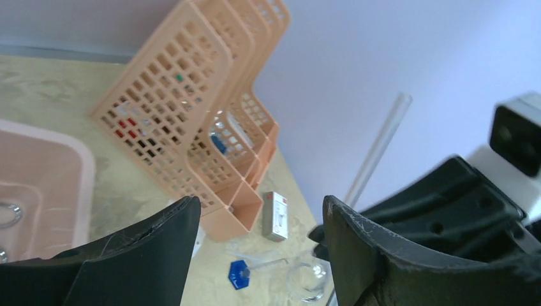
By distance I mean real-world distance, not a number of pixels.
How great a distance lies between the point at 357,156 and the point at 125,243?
2.424 ft

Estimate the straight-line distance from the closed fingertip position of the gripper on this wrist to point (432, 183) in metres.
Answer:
0.131

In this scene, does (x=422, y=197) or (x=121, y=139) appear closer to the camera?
(x=422, y=197)

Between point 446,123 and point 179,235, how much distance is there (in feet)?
2.304

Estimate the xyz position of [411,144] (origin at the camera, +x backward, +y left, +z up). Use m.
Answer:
(-0.693, -0.347, 0.029)

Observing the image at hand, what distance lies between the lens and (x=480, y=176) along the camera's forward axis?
0.188m

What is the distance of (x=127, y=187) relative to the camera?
1.441 ft

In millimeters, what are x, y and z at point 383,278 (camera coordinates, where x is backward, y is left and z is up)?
(-69, -28, -31)

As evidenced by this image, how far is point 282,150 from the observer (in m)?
0.874

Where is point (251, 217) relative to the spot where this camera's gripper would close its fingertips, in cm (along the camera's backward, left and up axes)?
(-37.7, 3.7, -9.3)

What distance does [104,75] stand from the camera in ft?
1.598

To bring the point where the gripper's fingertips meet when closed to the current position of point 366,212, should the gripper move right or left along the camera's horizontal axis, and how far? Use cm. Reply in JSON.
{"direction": "right", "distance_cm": 7.5}

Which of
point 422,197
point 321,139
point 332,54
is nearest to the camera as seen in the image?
point 422,197

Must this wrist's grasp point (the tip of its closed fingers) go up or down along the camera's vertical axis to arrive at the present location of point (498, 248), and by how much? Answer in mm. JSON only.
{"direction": "down", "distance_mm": 35}

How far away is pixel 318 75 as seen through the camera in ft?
2.506

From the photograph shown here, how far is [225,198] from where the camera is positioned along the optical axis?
1.670 ft

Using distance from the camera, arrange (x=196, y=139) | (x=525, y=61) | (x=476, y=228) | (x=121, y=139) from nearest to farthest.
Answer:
(x=476, y=228) < (x=121, y=139) < (x=196, y=139) < (x=525, y=61)

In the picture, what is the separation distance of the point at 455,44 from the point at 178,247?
2.354ft

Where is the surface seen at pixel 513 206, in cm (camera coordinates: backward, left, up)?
(-17.1, -15.1, -3.2)

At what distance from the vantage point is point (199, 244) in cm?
49.7

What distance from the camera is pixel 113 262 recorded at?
68 millimetres

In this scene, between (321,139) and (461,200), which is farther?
(321,139)

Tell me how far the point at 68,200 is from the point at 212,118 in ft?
0.808

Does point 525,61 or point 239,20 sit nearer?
point 239,20

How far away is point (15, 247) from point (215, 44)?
32.2cm

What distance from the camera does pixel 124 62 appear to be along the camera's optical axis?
0.531 m

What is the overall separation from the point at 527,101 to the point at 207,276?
490 millimetres
